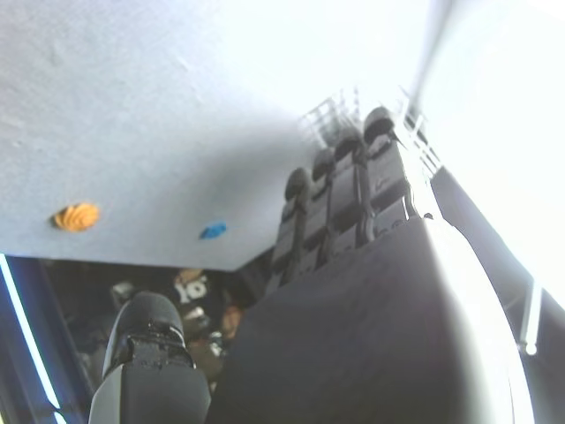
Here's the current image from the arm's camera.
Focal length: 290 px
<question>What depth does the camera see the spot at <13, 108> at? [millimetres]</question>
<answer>192 mm</answer>
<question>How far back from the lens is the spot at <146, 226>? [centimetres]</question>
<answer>42.5 cm</answer>
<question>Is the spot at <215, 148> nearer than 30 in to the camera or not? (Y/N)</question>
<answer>Y</answer>
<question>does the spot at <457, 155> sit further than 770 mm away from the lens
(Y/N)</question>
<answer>N</answer>
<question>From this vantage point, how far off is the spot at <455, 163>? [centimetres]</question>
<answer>62.1 cm</answer>
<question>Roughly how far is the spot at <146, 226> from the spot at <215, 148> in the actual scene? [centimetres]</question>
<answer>16.6 cm</answer>
